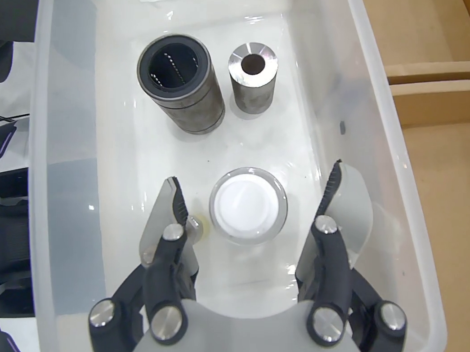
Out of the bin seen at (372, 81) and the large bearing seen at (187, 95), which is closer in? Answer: bin
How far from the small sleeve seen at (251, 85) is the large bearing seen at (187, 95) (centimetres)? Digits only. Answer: 4.8
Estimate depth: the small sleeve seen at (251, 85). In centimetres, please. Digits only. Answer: 16.0
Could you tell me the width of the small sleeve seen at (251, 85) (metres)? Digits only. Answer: 0.034
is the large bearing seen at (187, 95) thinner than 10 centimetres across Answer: Yes
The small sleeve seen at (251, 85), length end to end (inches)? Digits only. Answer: 2.4
